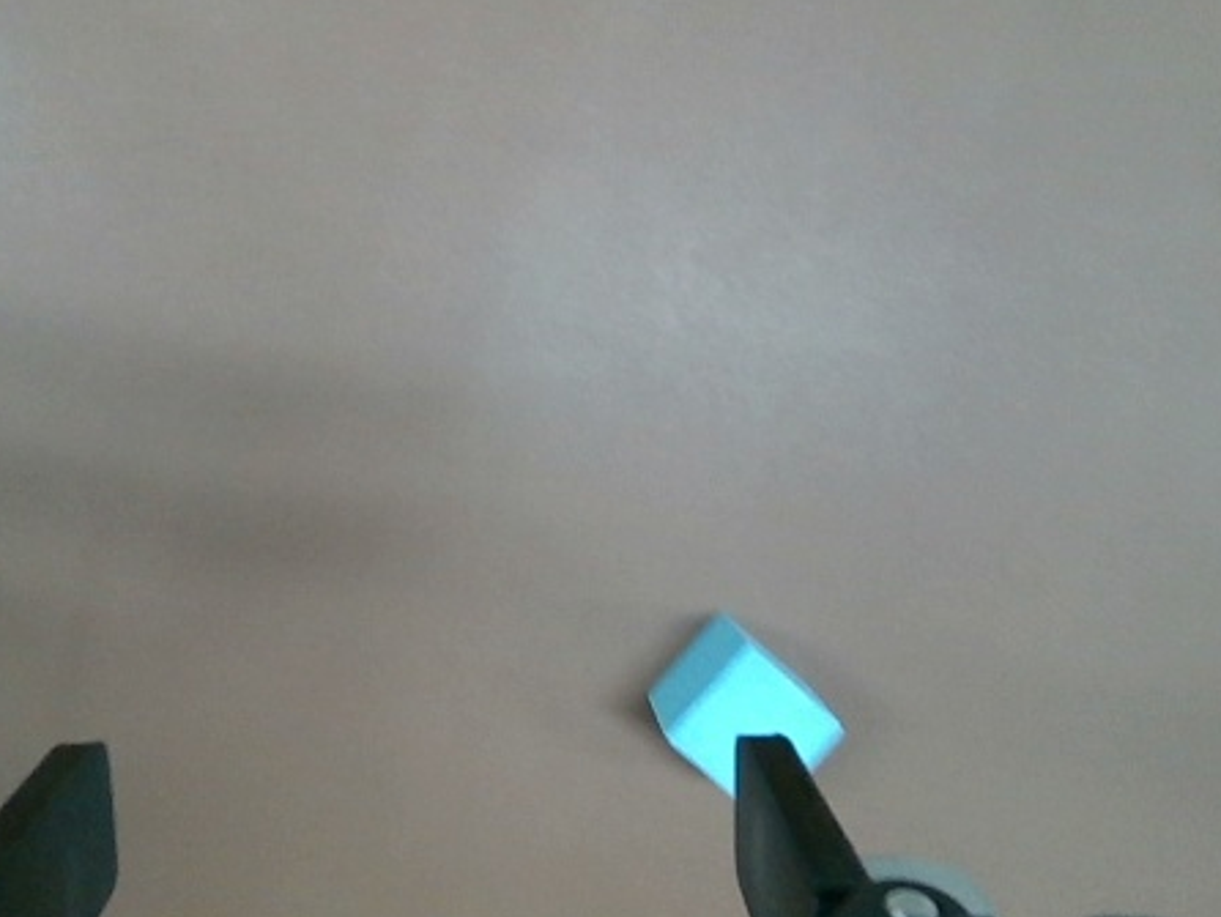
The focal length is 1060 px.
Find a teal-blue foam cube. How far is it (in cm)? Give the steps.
Position in the image: (724, 691)
Edges: (700, 767), (786, 668)
Size in the image = √((786 − 700)² + (767 − 668)²) = 131 px
Physical size ≈ 6.1 cm
Distance from the camera = focal length × physical size / size in the image = 1060 × 6.1 / 131 = 49.4 cm
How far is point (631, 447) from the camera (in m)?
0.538
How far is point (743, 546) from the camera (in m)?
0.541
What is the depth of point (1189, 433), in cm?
54.1
